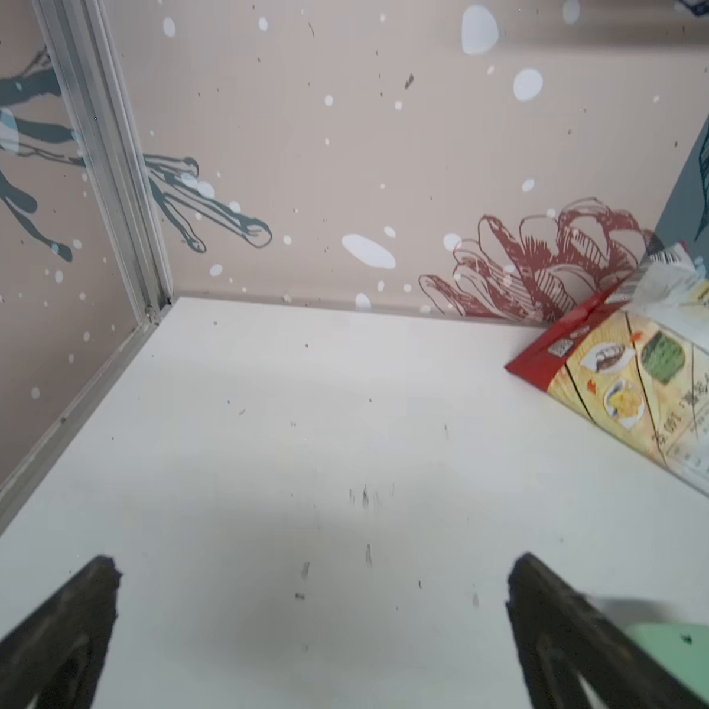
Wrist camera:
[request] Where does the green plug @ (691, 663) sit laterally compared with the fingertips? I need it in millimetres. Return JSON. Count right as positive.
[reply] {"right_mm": 177}
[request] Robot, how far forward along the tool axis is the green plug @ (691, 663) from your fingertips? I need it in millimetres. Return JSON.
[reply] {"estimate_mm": 39}
